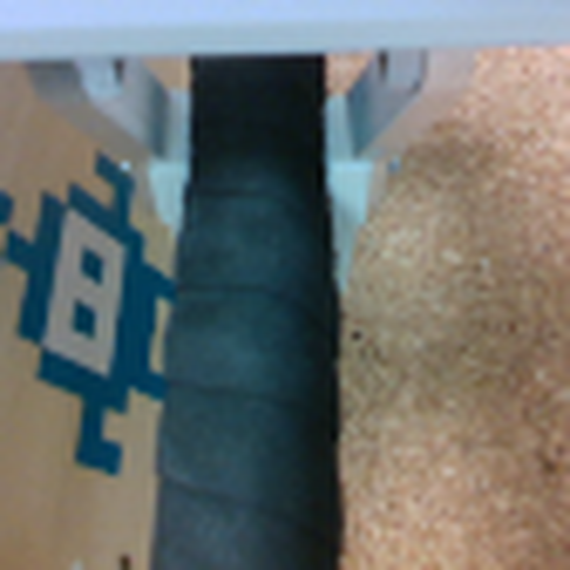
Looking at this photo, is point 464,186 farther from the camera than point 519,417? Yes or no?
Yes
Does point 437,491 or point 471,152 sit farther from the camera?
point 471,152
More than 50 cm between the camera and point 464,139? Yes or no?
No
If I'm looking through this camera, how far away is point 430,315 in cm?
26.8
